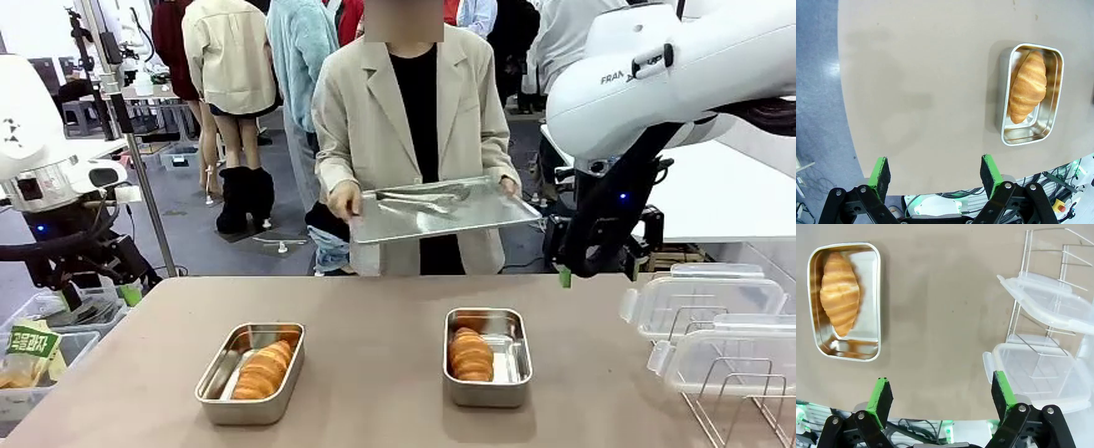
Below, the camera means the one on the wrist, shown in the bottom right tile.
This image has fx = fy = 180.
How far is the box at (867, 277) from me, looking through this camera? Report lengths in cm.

Around 27.1 centimetres.

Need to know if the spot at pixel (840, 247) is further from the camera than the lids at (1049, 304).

No.

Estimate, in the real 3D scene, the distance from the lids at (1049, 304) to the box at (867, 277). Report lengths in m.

Close to 0.333 metres.

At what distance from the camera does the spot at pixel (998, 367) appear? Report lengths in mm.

Roughly 251 millimetres from the viewpoint.

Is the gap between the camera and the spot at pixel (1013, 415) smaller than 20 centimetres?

Yes.

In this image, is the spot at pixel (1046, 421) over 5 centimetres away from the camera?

Yes.

